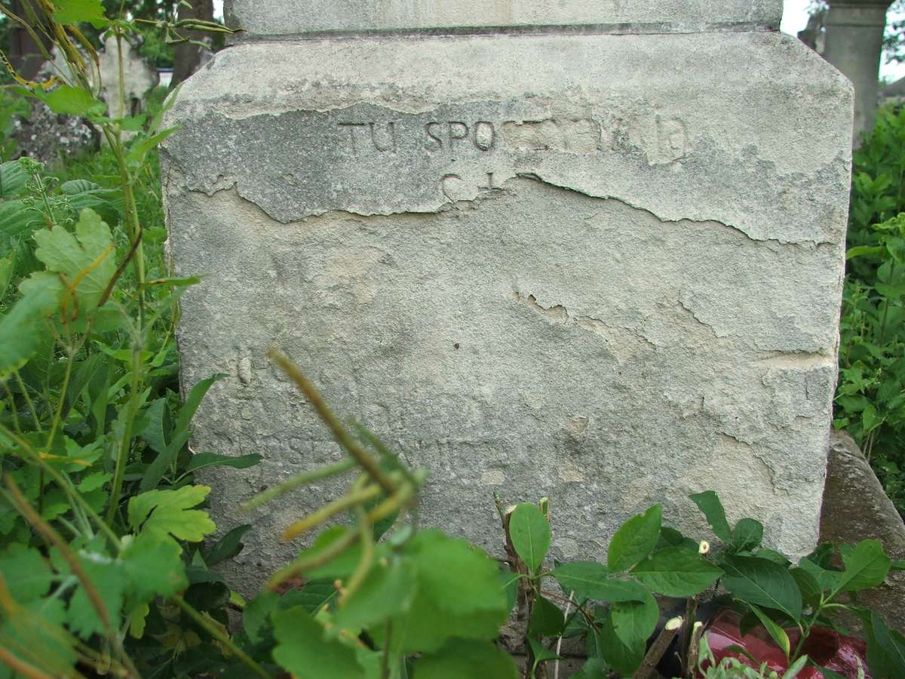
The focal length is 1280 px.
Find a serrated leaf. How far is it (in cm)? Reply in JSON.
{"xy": [78, 261], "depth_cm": 86.5}
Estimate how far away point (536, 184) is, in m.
1.137
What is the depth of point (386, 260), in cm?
115.5
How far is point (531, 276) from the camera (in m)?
1.154
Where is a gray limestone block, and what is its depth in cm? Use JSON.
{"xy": [516, 271], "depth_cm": 115.4}
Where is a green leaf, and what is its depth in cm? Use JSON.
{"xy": [177, 434], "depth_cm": 107.1}
